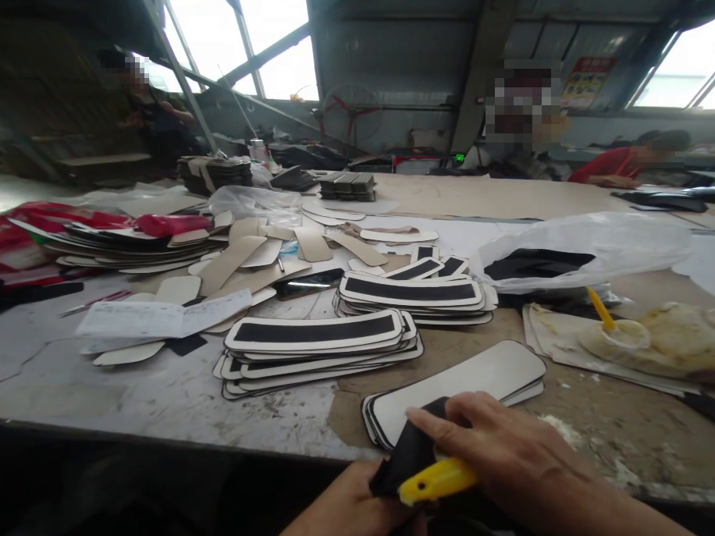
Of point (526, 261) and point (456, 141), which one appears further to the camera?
point (456, 141)

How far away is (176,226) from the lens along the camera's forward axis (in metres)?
0.730

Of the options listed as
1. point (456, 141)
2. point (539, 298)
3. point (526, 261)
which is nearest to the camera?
point (539, 298)

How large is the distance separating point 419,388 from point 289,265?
0.469m

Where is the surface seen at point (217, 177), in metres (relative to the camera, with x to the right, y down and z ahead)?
(-0.598, -0.522, 1.159)

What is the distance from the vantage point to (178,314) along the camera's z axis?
48.5 centimetres

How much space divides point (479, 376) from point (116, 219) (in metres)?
1.038

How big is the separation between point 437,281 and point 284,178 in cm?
123.1

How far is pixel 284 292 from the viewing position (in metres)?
0.546

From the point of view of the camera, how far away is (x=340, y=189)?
1128 mm

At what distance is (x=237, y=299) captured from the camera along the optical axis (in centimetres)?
50.9

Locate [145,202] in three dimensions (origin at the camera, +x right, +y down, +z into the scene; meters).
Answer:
(-0.802, -0.330, 1.049)

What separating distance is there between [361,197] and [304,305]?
2.725ft

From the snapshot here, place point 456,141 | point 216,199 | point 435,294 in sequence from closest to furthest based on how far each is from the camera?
point 435,294 < point 216,199 < point 456,141

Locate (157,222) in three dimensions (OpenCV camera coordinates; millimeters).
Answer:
(-494, -148, 678)

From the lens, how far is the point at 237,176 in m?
1.160

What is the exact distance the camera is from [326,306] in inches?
19.92

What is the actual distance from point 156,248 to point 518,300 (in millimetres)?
861

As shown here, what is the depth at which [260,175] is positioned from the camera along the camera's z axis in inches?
49.70

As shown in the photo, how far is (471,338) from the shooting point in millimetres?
406

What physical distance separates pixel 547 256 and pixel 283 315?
626 millimetres
